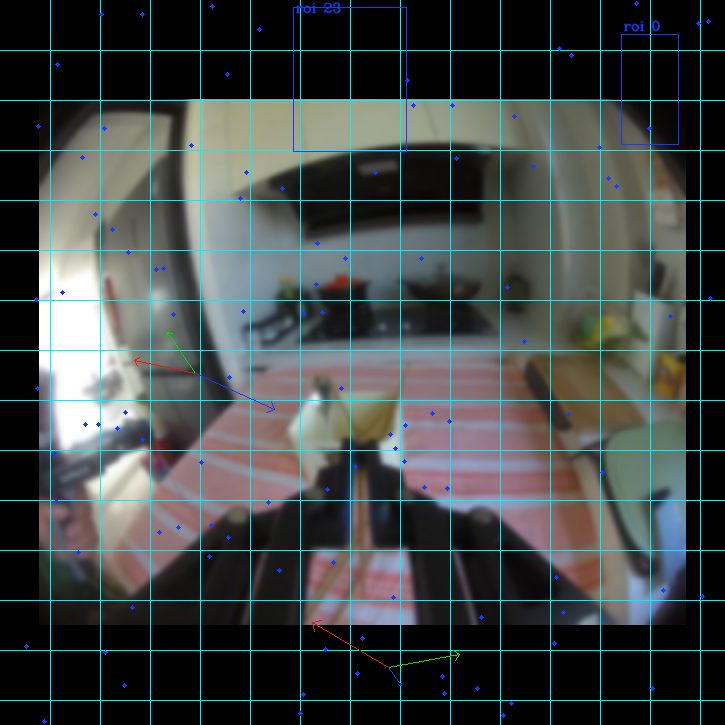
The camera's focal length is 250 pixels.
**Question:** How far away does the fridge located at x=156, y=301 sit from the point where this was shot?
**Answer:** Maybe 843 millimeters.

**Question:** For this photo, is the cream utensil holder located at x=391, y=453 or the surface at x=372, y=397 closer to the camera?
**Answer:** Closer: the cream utensil holder located at x=391, y=453

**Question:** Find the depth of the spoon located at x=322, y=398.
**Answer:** Roughly 437 millimeters.

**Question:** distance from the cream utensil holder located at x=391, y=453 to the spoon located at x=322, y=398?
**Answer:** That's roughly 164 millimeters.

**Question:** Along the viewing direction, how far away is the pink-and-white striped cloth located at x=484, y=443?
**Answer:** 428 millimeters.

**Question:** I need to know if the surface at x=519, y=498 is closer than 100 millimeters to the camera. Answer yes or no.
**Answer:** no

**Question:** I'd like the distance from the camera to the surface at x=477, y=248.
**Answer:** 1017 millimeters, roughly.

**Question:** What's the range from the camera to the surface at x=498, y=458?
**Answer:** Roughly 387 millimeters.

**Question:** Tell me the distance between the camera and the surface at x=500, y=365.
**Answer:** Estimated at 674 millimeters.

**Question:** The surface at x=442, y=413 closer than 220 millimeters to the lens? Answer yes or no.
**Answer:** no

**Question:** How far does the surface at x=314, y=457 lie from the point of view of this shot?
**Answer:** Close to 355 millimeters.

